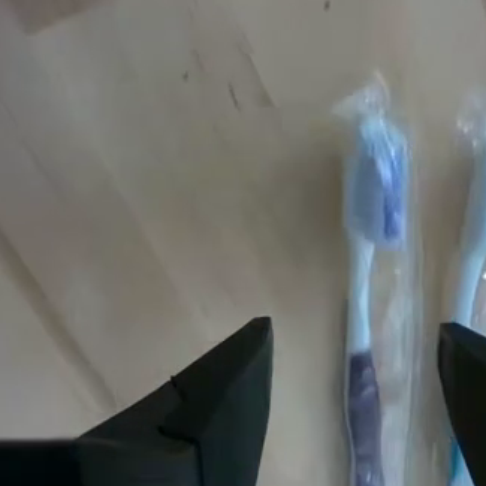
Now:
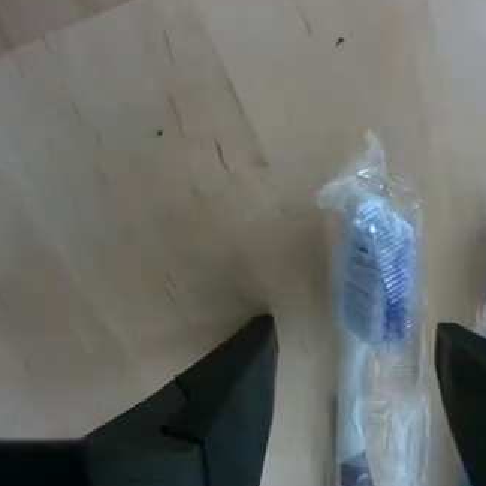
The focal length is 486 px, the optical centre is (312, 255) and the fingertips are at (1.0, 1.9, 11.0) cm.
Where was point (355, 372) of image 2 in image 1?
[362, 267]
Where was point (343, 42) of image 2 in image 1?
[331, 5]
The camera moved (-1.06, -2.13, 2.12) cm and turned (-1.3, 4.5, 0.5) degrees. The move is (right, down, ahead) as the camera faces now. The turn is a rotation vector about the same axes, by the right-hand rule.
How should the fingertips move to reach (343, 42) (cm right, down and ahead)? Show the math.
Same point in image 1: (331, 5)
Lens distortion: small
With the camera's turn undone = (331, 5) rotated by (1.3, -4.5, -0.5) degrees = (291, -9)
Shift in x = 291 − 343 = -52 px
Pixels from centre = 291 − 312 = -21 px
Depth = (focal length × move right − pixels from centre × move ahead) / shift = (486 × (-1.06) − (-21) × 2.12) / (-52) = (-515.16 − (-44.52)) / (-52) = -470.64 / (-52) = 9.1 cm
Right of the camera = (x − centre x) × depth / focal length = (343 − 312) × 9.1 / 486 = 0.6 cm
Down from the camera = (y − centre y) × depth / focal length = (42 − 255) × 9.1 / 486 = -4.0 cm
Offset = (right, down, depth) − fingertips = (0.6, -4.0, 9.1) − (1.0, 1.9, 11.0) = (-0.4, -5.9, -1.9) cm
Between the fingers? no
